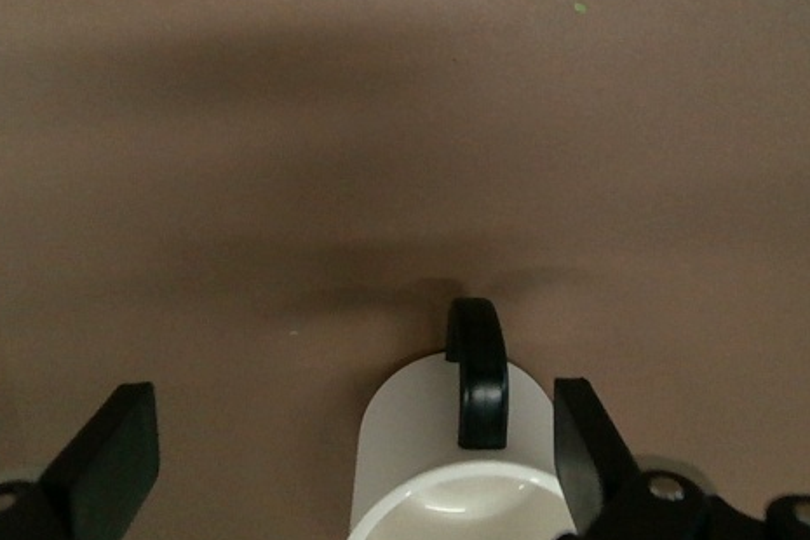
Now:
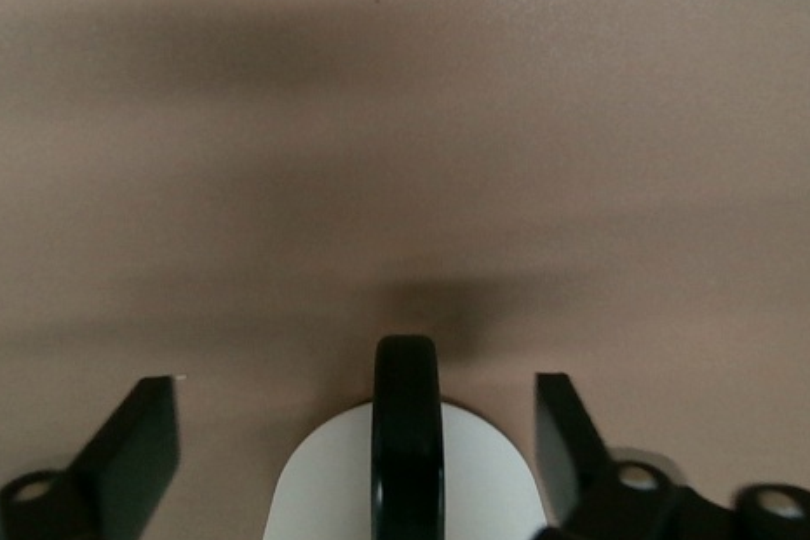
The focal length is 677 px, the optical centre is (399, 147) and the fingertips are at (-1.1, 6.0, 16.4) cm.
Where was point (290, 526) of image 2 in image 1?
[377, 455]
